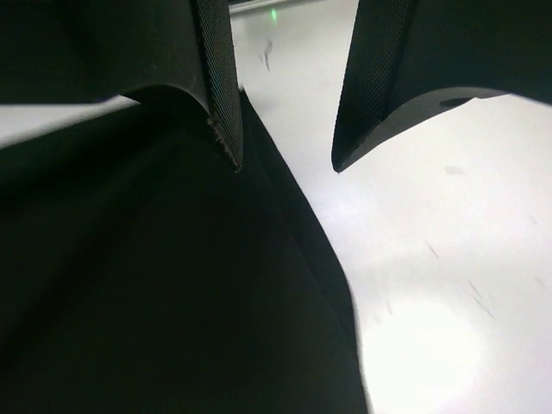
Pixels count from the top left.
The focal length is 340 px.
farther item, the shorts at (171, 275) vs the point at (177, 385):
shorts at (171, 275)
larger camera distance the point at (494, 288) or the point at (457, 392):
point at (494, 288)
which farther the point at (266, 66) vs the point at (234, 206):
point at (266, 66)
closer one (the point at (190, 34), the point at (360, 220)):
point at (190, 34)
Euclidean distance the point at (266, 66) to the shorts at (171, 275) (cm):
20.4
